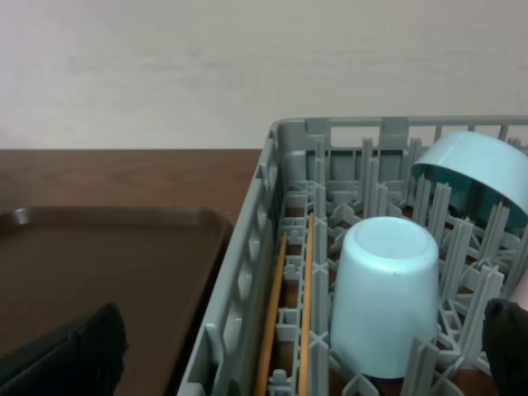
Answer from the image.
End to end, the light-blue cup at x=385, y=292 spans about 4.0 inches.
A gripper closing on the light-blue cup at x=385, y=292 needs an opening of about 2.4 inches.
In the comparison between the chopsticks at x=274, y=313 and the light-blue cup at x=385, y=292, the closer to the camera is the light-blue cup.
